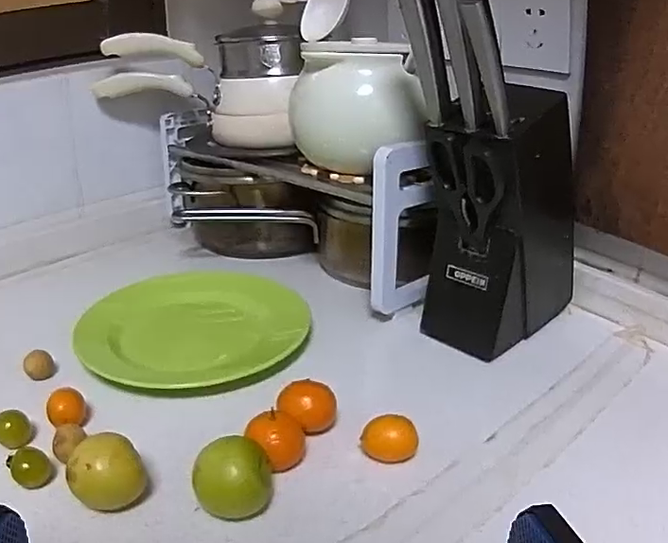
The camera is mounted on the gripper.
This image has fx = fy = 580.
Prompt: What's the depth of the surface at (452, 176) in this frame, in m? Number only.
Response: 0.479

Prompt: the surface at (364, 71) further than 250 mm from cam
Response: Yes

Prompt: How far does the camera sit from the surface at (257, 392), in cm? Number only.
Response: 45.7

